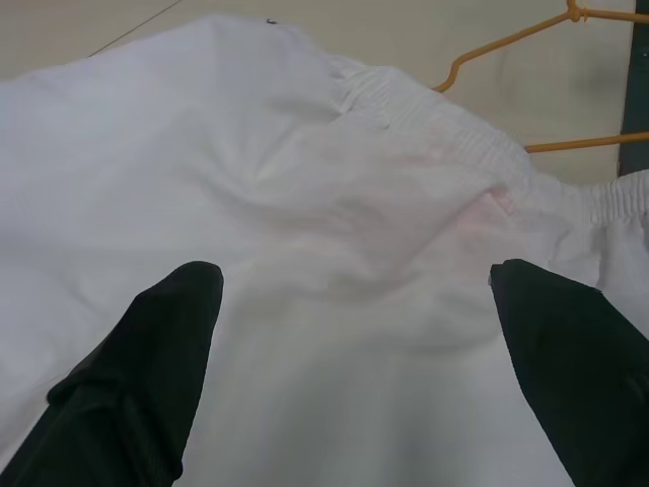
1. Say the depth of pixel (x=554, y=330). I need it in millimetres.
74 mm.
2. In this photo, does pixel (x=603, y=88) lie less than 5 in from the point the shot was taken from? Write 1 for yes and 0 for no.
0
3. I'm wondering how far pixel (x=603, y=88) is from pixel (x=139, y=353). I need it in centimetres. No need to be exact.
32 cm.
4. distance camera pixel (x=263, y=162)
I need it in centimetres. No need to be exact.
20 cm.
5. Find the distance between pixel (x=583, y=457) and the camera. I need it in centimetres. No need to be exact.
7 cm.
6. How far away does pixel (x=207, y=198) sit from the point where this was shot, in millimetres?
189 mm.
